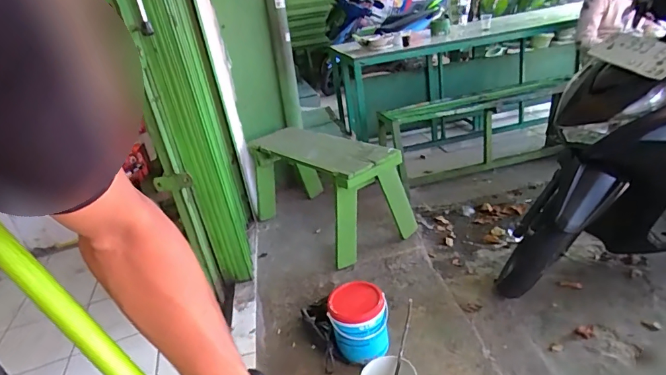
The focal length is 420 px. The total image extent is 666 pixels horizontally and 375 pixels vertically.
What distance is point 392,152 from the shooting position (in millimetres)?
1579

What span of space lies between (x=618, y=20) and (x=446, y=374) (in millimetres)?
2167

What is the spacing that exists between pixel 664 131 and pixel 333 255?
44.97 inches

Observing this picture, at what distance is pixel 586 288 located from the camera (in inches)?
60.87

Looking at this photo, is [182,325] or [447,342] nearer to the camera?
[182,325]

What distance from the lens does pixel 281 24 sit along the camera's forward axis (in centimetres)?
219.2

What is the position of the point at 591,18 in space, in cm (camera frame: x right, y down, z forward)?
(133.9, -87.7, 215.8)

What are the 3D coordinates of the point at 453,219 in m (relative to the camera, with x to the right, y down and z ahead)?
(0.604, 0.161, 2.088)

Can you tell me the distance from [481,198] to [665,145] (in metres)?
1.021

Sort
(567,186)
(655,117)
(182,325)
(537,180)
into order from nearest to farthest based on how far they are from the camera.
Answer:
(182,325)
(655,117)
(567,186)
(537,180)

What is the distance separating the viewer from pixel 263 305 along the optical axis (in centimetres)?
157.9

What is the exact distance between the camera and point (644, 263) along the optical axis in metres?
1.622

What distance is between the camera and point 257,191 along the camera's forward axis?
2.242m

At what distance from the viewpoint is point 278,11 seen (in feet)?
7.053

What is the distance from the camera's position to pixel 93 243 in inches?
13.25

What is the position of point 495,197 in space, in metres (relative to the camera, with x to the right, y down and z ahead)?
(0.830, 0.049, 2.133)

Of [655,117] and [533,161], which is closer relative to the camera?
[655,117]

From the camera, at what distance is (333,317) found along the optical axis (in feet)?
4.124

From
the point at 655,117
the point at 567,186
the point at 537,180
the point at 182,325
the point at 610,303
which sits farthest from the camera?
the point at 537,180

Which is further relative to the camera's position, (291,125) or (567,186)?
(291,125)

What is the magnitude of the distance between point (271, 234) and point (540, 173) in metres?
1.415

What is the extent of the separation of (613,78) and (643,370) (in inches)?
33.01

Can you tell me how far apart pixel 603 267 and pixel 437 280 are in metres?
0.664
